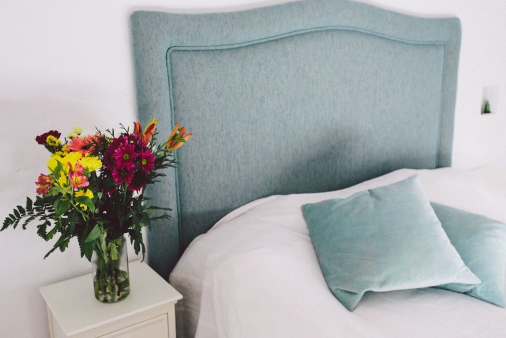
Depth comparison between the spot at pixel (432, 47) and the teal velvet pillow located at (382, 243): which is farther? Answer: The spot at pixel (432, 47) is the farther one.
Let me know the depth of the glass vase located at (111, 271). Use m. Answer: It's about 1.857 m away.
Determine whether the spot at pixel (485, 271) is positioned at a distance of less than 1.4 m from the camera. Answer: nope
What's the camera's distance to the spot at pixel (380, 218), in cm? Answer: I'd estimate 201.5 cm.
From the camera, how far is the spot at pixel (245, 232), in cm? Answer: About 203.3 cm from the camera.
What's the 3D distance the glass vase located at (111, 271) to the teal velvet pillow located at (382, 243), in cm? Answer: 76.2 cm
